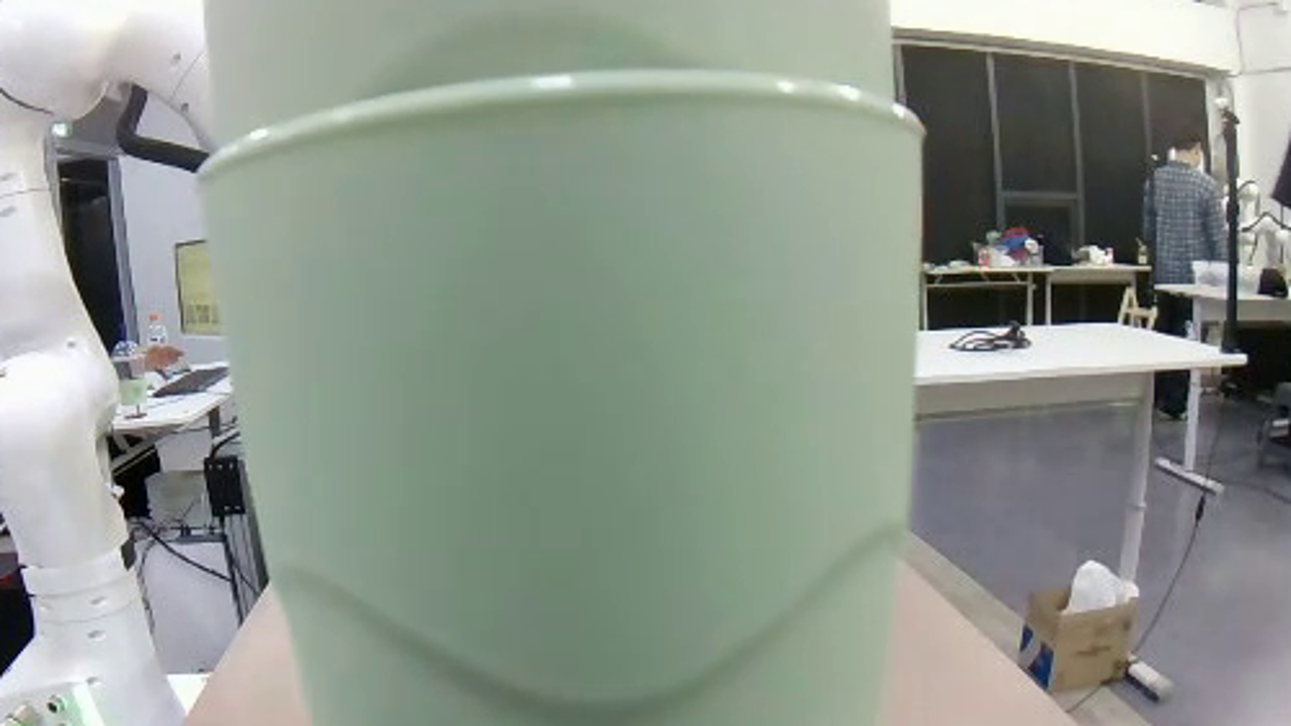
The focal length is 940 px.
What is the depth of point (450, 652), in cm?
7.3
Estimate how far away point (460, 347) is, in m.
0.065
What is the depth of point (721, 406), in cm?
6.6
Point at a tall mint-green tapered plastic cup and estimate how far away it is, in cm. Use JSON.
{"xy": [571, 331], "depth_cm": 6.4}
